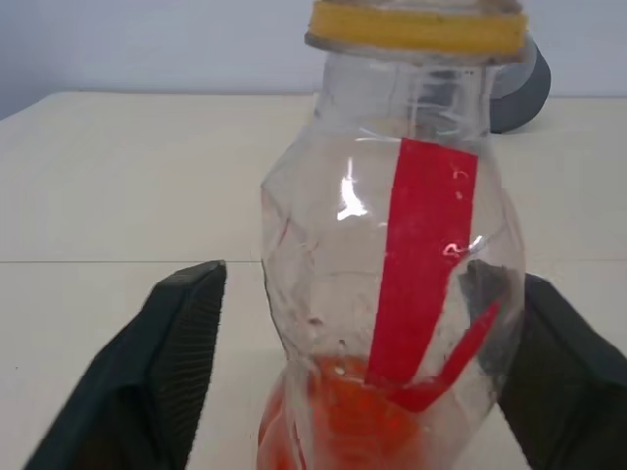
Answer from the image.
Please identify which of the point at (x=543, y=455) and the point at (x=37, y=362) is nearest the camera. -> The point at (x=543, y=455).
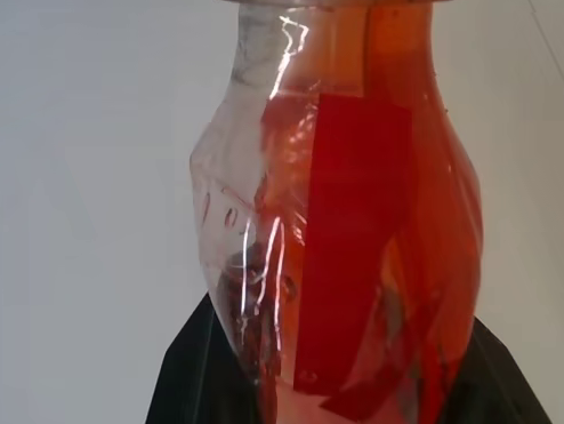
Please identify which of the point at (x=494, y=346) and the point at (x=526, y=5) is nearest the camera. -> The point at (x=494, y=346).
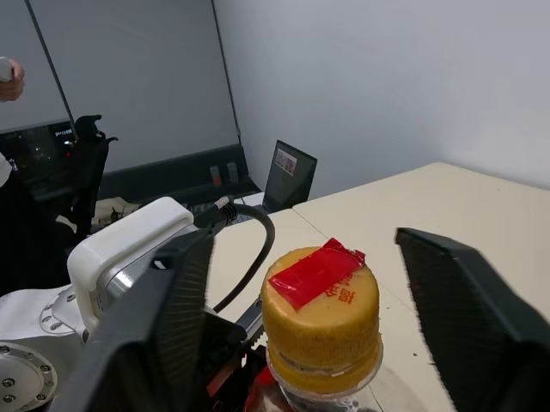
Please identify which of the point at (x=296, y=162) and the point at (x=491, y=303) is nearest the camera. -> The point at (x=491, y=303).
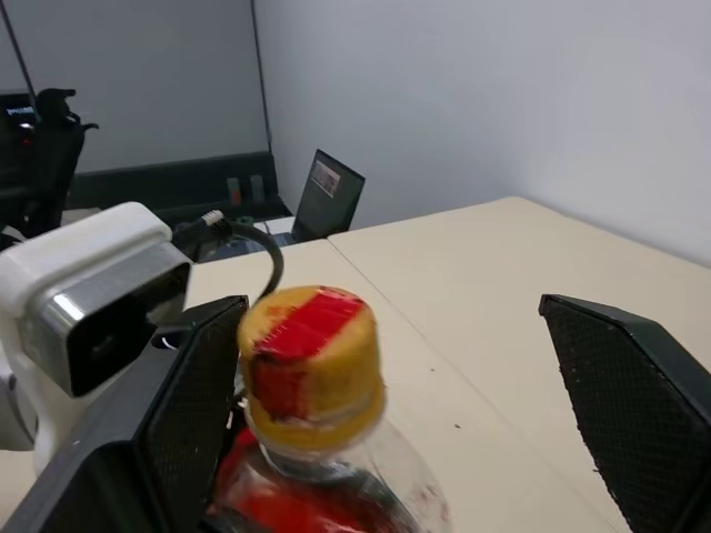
Please identify which of the yellow cap at (x=310, y=368) and the point at (x=683, y=492) is nearest the camera. -> The point at (x=683, y=492).
